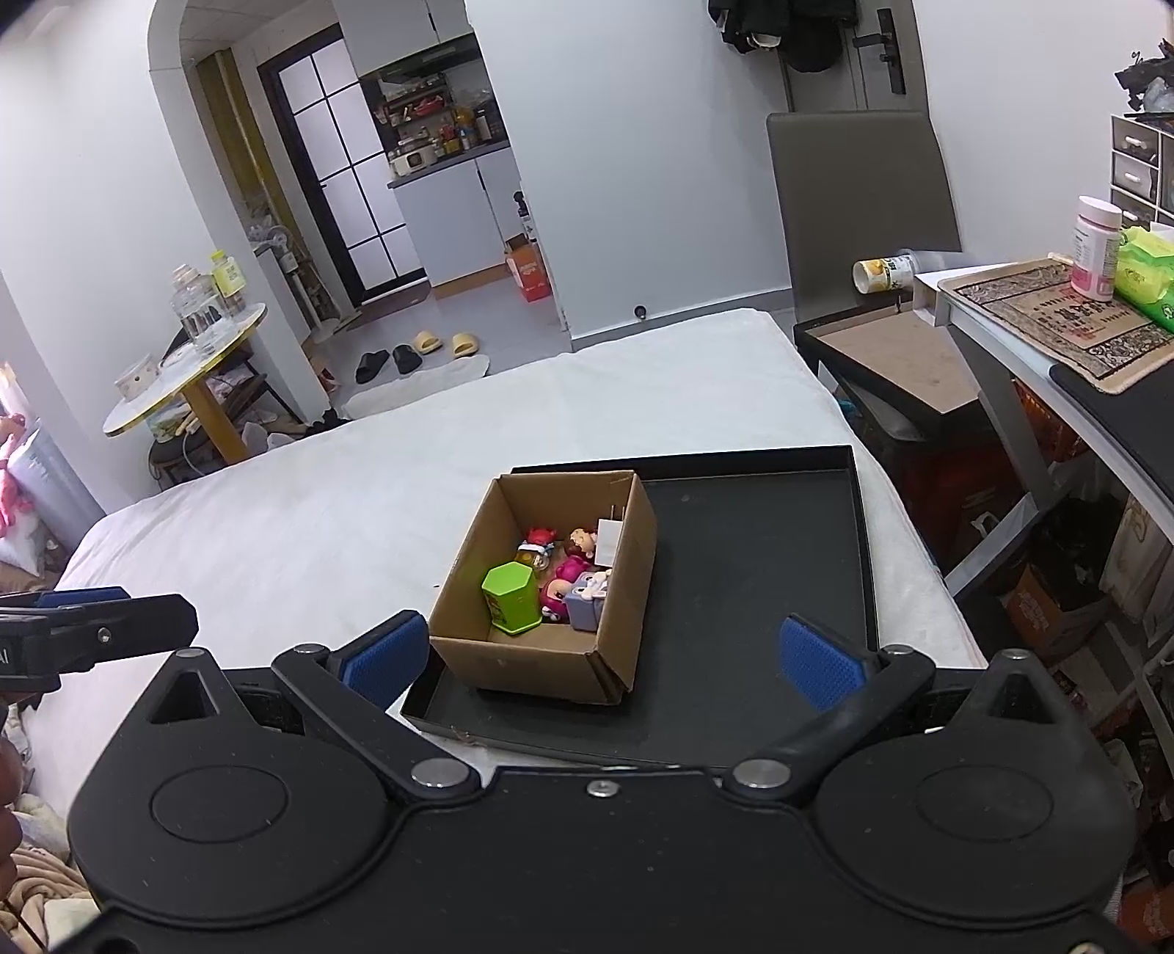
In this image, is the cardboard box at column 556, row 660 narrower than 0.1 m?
No.

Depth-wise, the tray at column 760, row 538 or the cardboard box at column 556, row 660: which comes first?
The cardboard box.

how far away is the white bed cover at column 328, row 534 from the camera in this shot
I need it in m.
Approx. 0.76 m.

